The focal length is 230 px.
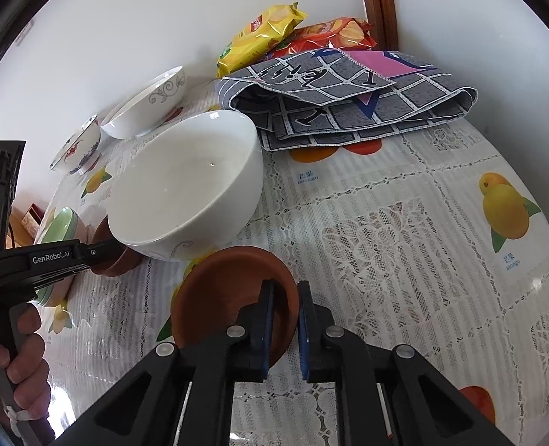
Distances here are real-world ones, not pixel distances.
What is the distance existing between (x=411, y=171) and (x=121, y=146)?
491 millimetres

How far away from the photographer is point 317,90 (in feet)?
0.661

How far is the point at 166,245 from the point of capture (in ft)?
0.365

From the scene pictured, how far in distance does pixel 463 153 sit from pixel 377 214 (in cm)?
11.9

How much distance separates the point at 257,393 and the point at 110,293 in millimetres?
169

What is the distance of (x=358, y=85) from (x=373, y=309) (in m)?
0.208

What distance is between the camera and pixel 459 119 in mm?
174

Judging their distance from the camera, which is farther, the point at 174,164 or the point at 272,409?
the point at 174,164

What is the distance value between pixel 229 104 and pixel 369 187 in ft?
0.400

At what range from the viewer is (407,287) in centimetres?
11.2

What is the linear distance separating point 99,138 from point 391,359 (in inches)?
24.56

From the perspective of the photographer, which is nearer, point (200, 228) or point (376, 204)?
point (200, 228)

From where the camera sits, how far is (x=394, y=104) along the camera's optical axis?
6.79 inches

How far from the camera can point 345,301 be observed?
0.119 meters

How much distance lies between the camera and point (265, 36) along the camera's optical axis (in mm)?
274

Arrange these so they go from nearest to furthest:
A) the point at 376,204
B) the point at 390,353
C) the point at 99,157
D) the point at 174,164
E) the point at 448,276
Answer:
1. the point at 390,353
2. the point at 448,276
3. the point at 376,204
4. the point at 174,164
5. the point at 99,157

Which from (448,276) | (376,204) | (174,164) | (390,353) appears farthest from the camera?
(174,164)

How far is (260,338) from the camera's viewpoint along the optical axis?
75 millimetres

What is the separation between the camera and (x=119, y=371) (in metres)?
0.125

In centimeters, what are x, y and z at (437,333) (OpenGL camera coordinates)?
(8.9, -6.1, -9.2)

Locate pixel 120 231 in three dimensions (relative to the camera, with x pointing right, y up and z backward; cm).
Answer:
(-10.0, -0.5, -12.4)

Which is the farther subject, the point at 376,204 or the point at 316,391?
the point at 376,204

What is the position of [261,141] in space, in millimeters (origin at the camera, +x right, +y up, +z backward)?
(-11, 70, -189)
